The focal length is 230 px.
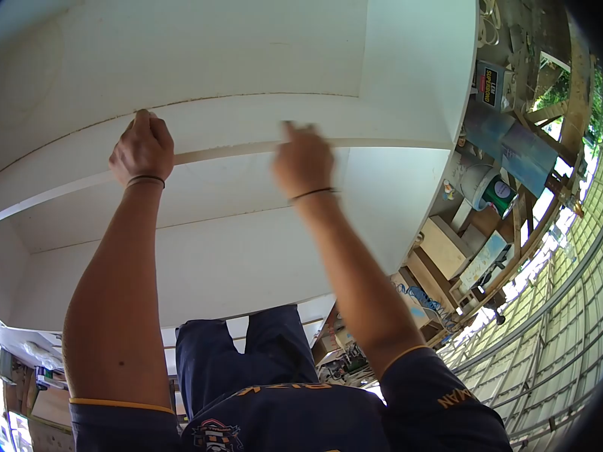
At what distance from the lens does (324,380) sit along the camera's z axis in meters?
4.153

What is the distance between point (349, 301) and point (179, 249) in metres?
0.673

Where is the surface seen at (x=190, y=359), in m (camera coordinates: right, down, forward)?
(-0.257, 0.322, 0.442)

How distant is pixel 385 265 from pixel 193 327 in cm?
68.5

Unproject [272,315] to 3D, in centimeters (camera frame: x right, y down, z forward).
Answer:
(-7.8, 25.2, 61.8)

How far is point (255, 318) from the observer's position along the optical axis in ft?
2.067

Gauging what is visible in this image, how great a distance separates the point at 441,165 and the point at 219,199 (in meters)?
0.812

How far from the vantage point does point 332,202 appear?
28.2 cm

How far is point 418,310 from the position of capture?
1.769 m

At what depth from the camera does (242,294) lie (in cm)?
65.9

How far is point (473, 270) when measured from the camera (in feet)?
4.298

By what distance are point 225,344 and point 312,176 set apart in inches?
18.91

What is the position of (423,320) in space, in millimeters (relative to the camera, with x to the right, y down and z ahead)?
(1140, 869, 1814)

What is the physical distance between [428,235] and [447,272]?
0.348 metres

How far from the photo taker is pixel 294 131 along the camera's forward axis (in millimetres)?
297

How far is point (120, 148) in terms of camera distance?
0.217m

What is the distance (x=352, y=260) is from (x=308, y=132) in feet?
0.577

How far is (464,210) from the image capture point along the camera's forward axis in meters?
1.607
